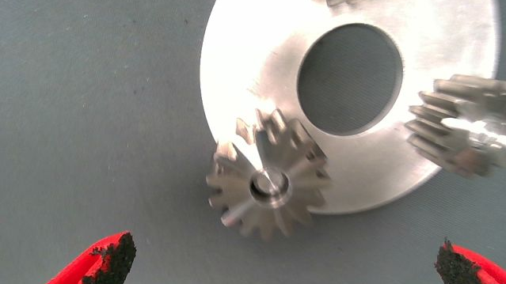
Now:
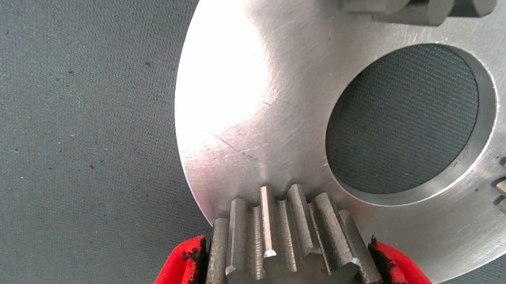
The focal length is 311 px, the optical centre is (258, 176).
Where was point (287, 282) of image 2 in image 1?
[271, 148]
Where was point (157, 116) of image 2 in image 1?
[187, 58]
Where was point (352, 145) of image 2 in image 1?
[315, 92]
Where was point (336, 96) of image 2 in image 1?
[305, 52]
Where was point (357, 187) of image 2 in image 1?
[318, 123]
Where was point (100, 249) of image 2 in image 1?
[128, 162]
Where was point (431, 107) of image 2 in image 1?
[366, 69]
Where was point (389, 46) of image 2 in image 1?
[338, 23]
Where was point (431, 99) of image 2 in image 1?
[365, 64]
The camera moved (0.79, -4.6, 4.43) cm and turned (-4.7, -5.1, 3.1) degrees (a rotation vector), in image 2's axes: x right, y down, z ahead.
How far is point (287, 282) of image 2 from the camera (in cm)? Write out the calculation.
Match in image 1: (271, 148)
Lens distortion: small
Without the rotation = (271, 148) rotated by (4.7, 5.1, -3.1) degrees = (297, 120)
Parallax in y = 120 − 282 = -162 px
Pixels from centre = 120 − 176 = -56 px
Depth = (focal length × move down − pixels from centre × move ahead) / parallax = (311 × (-4.6) − (-56) × 4.43) / (-162) = (-1430.6 − (-248.08)) / (-162) = -1182.52 / (-162) = 7.3 cm
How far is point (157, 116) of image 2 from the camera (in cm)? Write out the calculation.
Match in image 1: (187, 58)
Lens distortion: small
Without the rotation = (187, 58) rotated by (4.7, 5.1, -3.1) degrees = (207, 34)
Parallax in y = 34 − 116 = -82 px
Pixels from centre = 34 − 176 = -142 px
Depth = (focal length × move down − pixels from centre × move ahead) / parallax = (311 × (-4.6) − (-142) × 4.43) / (-82) = (-1430.6 − (-629.06)) / (-82) = -801.54 / (-82) = 9.8 cm
